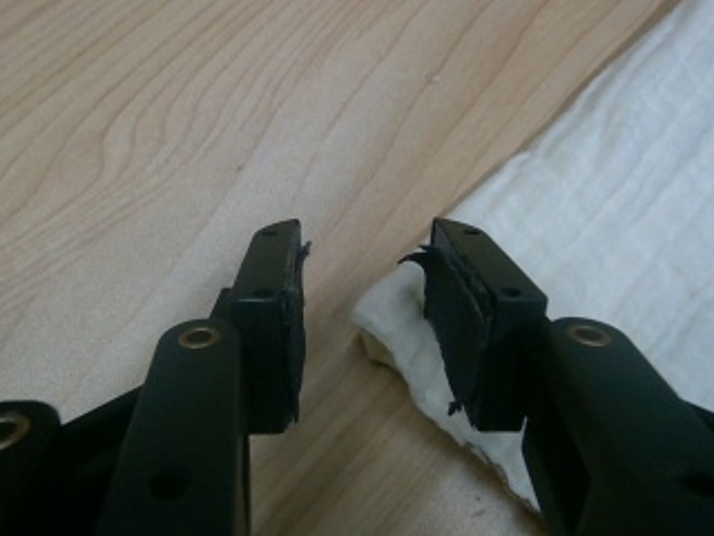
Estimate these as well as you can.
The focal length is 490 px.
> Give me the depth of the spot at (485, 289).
7.9 cm.
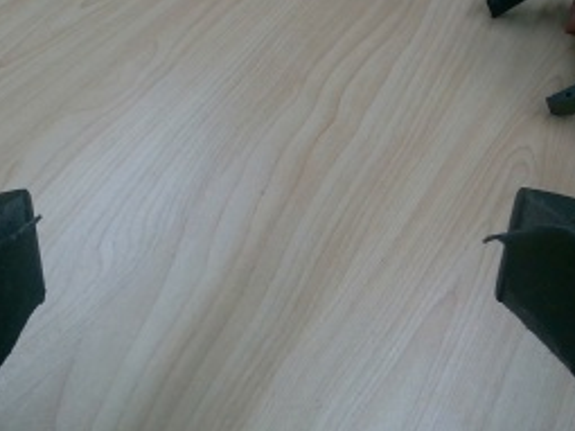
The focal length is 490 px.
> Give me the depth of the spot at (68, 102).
28.2 cm.
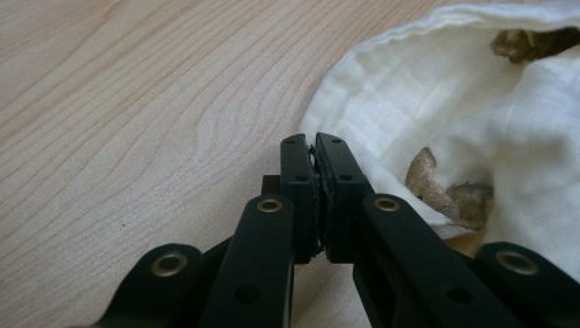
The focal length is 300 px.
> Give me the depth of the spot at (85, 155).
11.0 cm.
